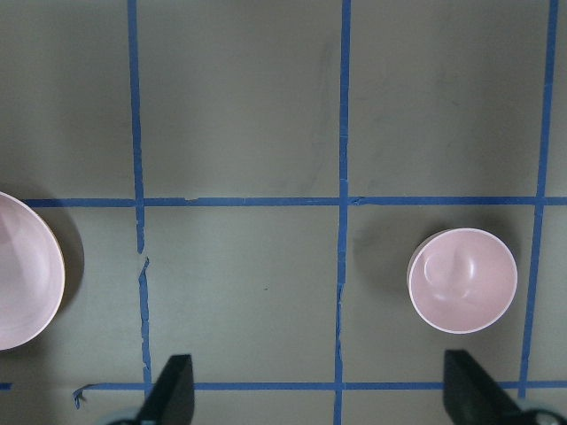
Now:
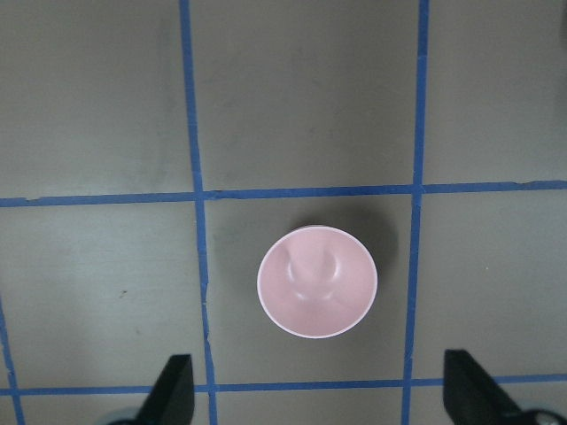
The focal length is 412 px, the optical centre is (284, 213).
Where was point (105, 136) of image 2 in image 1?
[265, 145]
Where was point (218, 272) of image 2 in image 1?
[354, 272]
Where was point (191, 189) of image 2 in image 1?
[337, 195]
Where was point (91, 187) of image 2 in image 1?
[246, 190]
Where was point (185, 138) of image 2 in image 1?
[336, 148]
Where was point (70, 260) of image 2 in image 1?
[218, 257]
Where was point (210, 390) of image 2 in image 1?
[337, 387]
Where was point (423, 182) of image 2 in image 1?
[546, 195]
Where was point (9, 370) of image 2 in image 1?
[145, 364]
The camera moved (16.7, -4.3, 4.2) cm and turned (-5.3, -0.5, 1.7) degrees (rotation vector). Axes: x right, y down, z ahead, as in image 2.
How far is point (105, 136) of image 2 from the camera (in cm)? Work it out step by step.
Match in image 1: (265, 145)
Lens distortion: small
Corrected for the turn = (265, 145) rotated by (5.3, 0.5, -1.7) degrees = (266, 106)
Parallax in x = 266 - 105 = 161 px
Pixels from centre = 266 - 284 = -18 px
Depth = (focal length * move right - pixels from centre * move ahead) / parallax = (412 * 16.7 - (-18) * 4.2) / 161 = (6880.4 - (-75.6)) / 161 = 6956 / 161 = 43.2 cm
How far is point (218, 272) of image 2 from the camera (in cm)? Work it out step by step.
Match in image 1: (354, 272)
Lens distortion: small
Corrected for the turn = (354, 272) rotated by (5.3, 0.5, -1.7) degrees = (358, 231)
Parallax in x = 358 - 218 = 140 px
Pixels from centre = 358 - 284 = 74 px
Depth = (focal length * move right - pixels from centre * move ahead) / parallax = (412 * 16.7 - 74 * 4.2) / 140 = (6880.4 - 310.8) / 140 = 6569.6 / 140 = 46.9 cm
